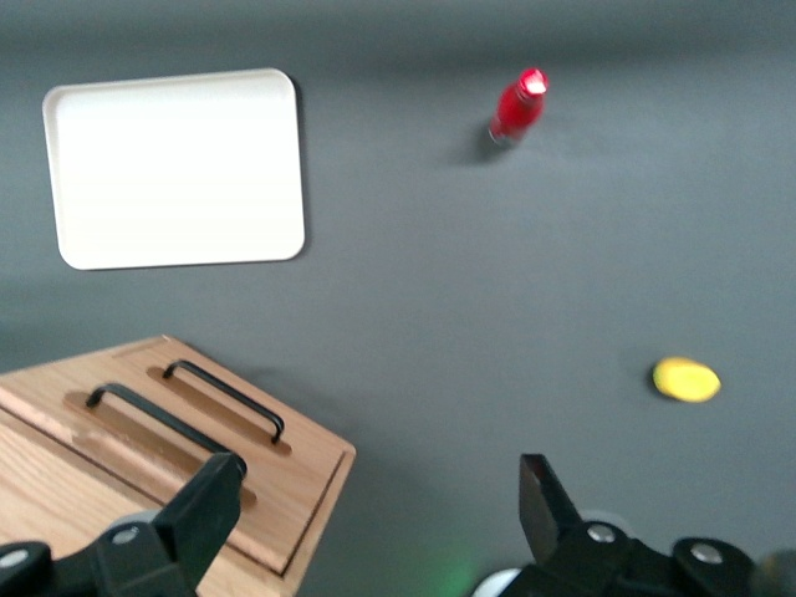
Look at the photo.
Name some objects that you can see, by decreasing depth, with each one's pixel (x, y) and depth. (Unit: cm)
white rectangular tray: [199, 168], 70.5 cm
yellow lemon: [682, 378], 64.8 cm
red bottle: [520, 105], 51.9 cm
wooden box: [77, 458], 37.1 cm

